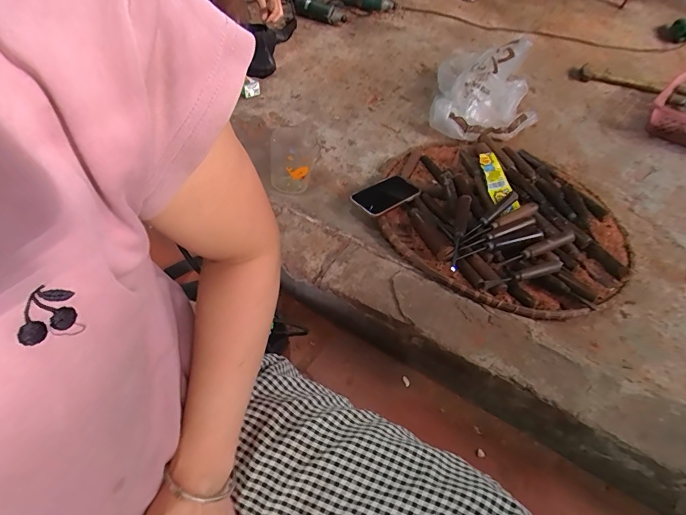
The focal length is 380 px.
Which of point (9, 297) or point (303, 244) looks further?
point (303, 244)

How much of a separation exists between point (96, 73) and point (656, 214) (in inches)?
45.42

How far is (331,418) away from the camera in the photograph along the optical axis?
38.3cm

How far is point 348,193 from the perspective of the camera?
2.589 ft

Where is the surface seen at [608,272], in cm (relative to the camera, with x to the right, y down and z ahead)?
(49.5, 2.8, 71.8)

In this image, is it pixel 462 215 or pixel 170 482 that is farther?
pixel 462 215

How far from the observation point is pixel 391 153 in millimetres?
907

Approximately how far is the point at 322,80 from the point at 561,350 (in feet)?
2.877

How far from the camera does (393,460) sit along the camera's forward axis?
0.353 metres

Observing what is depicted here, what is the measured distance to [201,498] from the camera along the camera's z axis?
305mm

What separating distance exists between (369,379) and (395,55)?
3.243ft

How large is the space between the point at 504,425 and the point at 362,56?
1.053m

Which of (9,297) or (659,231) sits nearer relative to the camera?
(9,297)

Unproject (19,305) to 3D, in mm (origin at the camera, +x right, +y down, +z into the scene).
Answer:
(-115, 17, 137)

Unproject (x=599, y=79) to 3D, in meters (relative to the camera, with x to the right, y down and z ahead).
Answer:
(1.026, -0.712, 1.542)

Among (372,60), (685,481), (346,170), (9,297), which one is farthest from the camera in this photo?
(372,60)

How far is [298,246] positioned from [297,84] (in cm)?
61.3

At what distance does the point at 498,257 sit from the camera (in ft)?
2.281

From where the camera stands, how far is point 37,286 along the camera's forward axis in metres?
0.140

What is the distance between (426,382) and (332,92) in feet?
2.575

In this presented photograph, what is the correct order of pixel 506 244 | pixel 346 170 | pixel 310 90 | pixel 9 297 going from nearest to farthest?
pixel 9 297 → pixel 506 244 → pixel 346 170 → pixel 310 90

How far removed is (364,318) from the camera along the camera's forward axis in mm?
623

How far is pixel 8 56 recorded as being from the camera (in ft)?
0.416
